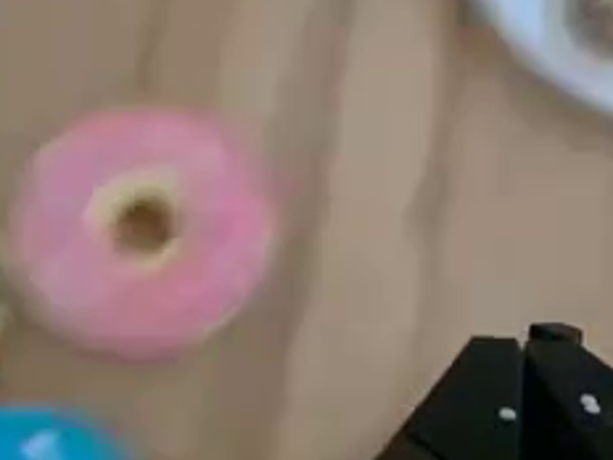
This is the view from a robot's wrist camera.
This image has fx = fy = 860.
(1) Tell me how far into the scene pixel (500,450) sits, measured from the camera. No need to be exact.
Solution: I'd estimate 69 mm.
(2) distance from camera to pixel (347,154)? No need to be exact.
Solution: It's roughly 328 mm from the lens.
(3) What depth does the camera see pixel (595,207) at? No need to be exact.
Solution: Looks like 341 mm.
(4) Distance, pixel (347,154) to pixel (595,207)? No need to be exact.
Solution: Somewhere around 106 mm.
